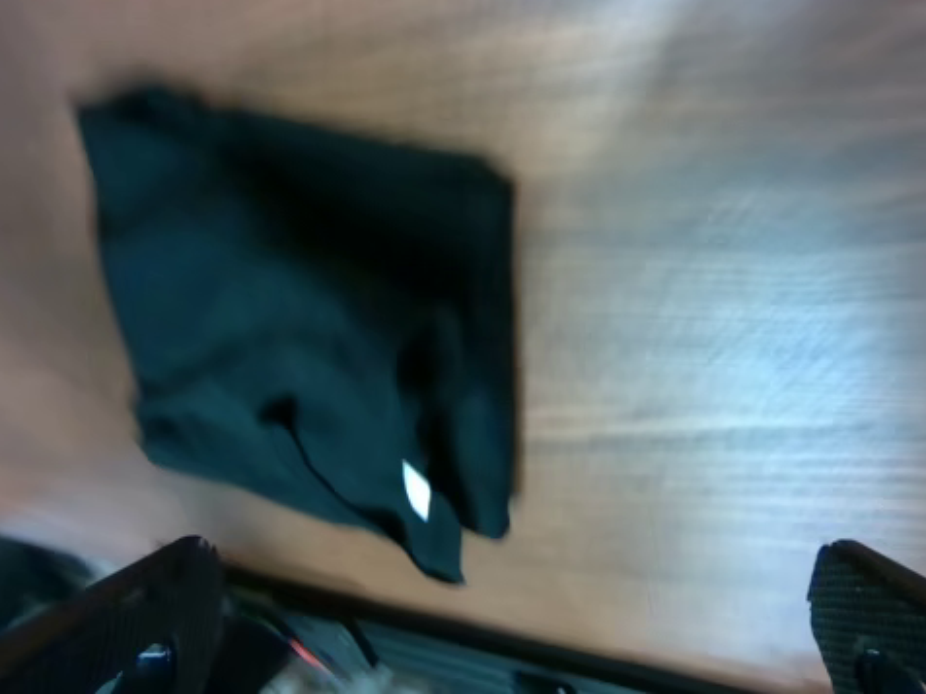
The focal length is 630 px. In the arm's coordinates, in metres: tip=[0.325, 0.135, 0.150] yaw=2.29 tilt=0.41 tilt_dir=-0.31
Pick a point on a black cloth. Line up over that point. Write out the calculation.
Black cloth: pixel (308, 243)
Where the gripper would land: (684, 184)
Gap right in the image ~ -0.139 m
Gap up in the image ~ -0.035 m
Image right, in the arm's axes = (cos(yaw), sin(yaw)) = (cos(2.29), sin(2.29)) = (-0.659, 0.752)
Image up, in the arm's axes = (-sin(yaw), cos(yaw)) = (-0.752, -0.659)
Move = gap right * image right + gap up * image up = -0.139 * (-0.659, 0.752) + (-0.035) * (-0.752, -0.659) = (0.118, -0.081) m
New position = tip + move = (0.325, 0.135) + (0.118, -0.081) = (0.443, 0.054) m
Distance to move = sqrt(0.118**2 + (-0.081)**2) = 0.143 m
Lined up before the move (within 0.02 m)? 0.143 >= 0.02, so no
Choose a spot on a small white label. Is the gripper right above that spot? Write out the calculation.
Small white label: pixel (415, 483)
Where the gripper would land: (684, 184)
Gap right in the image ~ -0.093 m
Gap up in the image ~ -0.143 m
Image right, in the arm's axes = (cos(yaw), sin(yaw)) = (cos(2.29), sin(2.29)) = (-0.659, 0.752)
Image up, in the arm's axes = (-sin(yaw), cos(yaw)) = (-0.752, -0.659)
Move = gap right * image right + gap up * image up = -0.093 * (-0.659, 0.752) + (-0.143) * (-0.752, -0.659) = (0.169, 0.024) m
New position = tip + move = (0.325, 0.135) + (0.169, 0.024) = (0.494, 0.159) m
Distance to move = sqrt(0.169**2 + 0.024**2) = 0.171 m
Lined up (within 0.02 m)? 0.171 >= 0.02, so no
